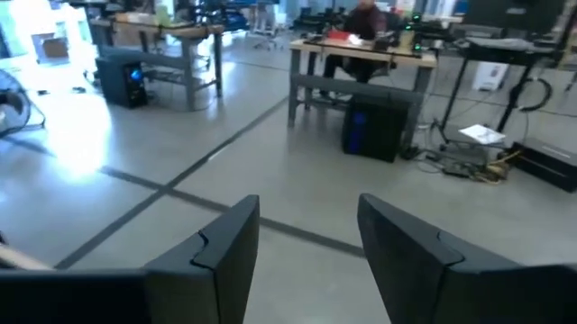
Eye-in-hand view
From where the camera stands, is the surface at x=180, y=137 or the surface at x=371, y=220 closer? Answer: surface at x=371, y=220
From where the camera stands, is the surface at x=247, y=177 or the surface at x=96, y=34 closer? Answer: surface at x=247, y=177
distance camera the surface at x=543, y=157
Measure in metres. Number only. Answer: 2.36
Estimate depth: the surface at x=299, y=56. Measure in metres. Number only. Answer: 2.68
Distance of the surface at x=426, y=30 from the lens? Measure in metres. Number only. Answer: 2.55
